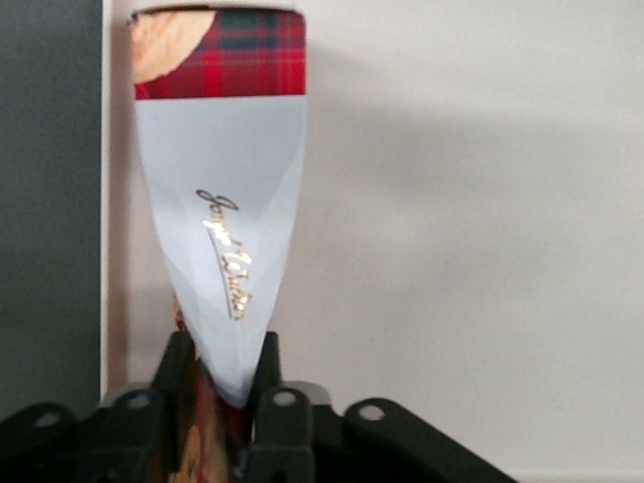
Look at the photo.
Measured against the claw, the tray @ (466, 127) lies right.
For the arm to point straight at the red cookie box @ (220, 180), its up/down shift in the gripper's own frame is 6 centimetres up.
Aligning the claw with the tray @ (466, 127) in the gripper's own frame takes 10 centimetres right and 7 centimetres up.
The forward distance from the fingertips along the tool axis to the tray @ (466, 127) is 6 centimetres.
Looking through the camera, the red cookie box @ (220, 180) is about 12 centimetres away.
